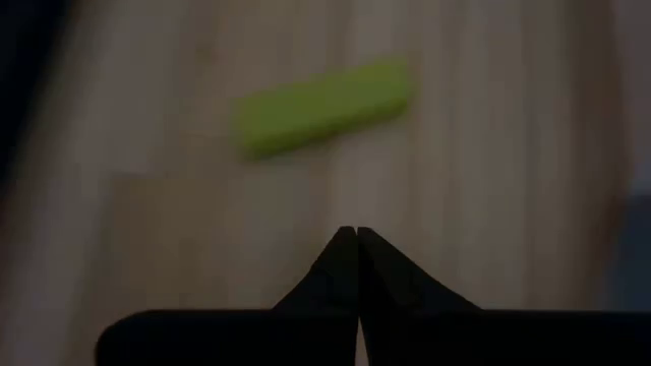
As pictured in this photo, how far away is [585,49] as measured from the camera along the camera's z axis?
163 millimetres

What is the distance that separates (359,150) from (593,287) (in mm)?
115

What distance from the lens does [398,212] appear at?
0.457 feet

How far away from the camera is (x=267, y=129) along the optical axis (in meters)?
0.133

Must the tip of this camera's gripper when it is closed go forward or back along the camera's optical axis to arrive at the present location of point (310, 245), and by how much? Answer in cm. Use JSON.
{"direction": "forward", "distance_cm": 2.4}

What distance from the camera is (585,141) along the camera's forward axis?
0.152 metres

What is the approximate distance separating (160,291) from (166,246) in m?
0.017

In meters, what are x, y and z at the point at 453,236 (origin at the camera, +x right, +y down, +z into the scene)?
(0.053, 0.021, 0.139)

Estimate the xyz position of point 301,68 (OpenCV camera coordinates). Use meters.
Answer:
(-0.012, -0.054, 0.150)

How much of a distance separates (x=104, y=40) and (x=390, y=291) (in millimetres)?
163

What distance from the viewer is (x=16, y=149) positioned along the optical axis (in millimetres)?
133

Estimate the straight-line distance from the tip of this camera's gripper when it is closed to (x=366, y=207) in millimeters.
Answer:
32

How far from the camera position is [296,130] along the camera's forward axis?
0.442 ft

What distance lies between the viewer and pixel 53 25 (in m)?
0.145

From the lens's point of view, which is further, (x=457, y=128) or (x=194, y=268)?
(x=457, y=128)

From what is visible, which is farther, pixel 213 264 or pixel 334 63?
pixel 334 63

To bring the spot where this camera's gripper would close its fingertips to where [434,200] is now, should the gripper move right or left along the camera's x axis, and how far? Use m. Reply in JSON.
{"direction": "right", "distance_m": 0.036}

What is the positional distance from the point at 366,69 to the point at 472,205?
0.245 ft

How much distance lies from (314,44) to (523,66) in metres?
0.102

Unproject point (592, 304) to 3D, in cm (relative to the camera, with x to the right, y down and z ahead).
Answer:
(11.1, 5.0, 13.6)

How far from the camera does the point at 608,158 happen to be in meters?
0.151

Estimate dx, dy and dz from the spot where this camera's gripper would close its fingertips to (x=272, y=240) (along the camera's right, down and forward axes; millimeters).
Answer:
(-33, 3, 24)

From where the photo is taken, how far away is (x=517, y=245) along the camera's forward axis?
140 millimetres

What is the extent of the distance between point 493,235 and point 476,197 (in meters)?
0.017
